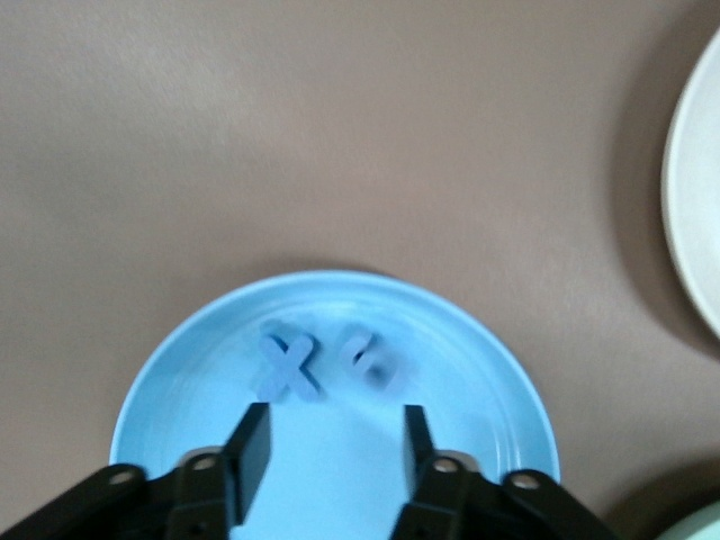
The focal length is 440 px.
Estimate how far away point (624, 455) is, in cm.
21.1
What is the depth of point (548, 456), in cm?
18.3
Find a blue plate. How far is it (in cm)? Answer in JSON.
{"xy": [333, 484], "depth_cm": 20.8}
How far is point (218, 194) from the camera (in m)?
0.202
